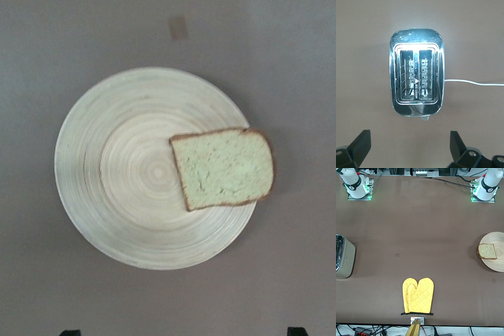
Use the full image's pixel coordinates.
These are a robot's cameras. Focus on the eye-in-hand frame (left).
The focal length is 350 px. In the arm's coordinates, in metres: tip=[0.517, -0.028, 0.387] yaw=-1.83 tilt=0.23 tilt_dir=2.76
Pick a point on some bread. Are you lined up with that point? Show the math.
Bread: pixel (223, 169)
Going straight down, the gripper lands at: (207, 170)
Offset right in the image ≈ 0.023 m
Offset up in the image ≈ 0.002 m
Image right, in the arm's axes = (cos(yaw), sin(yaw)) = (cos(-1.83), sin(-1.83)) = (-0.256, -0.967)
Image up, in the arm's axes = (-sin(yaw), cos(yaw)) = (0.967, -0.256)
Move = offset right × image right + offset up × image up = 0.023 × (-0.256, -0.967) + 0.002 × (0.967, -0.256) = (-0.004, -0.023) m
Goal = tip + move = (0.517, -0.028) + (-0.004, -0.023) = (0.513, -0.051) m
Distance to move = √((-0.004)² + (-0.023)²) = 0.023 m
Lined up (within 0.02 m)? 0.023 ≥ 0.02, so no
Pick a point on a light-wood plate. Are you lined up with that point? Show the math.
Light-wood plate: pixel (126, 173)
Going straight down, the gripper lands at: (207, 170)
Offset right in the image ≈ -0.126 m
Offset up in the image ≈ -0.012 m
Image right, in the arm's axes = (cos(yaw), sin(yaw)) = (cos(-1.83), sin(-1.83)) = (-0.256, -0.967)
Image up, in the arm's axes = (-sin(yaw), cos(yaw)) = (0.967, -0.256)
Move = offset right × image right + offset up × image up = -0.126 × (-0.256, -0.967) + (-0.012) × (0.967, -0.256) = (0.021, 0.125) m
Goal = tip + move = (0.517, -0.028) + (0.021, 0.125) = (0.538, 0.097) m
Distance to move = √(0.021² + 0.125²) = 0.127 m
Lined up (within 0.02 m)? 0.127 ≥ 0.02, so no
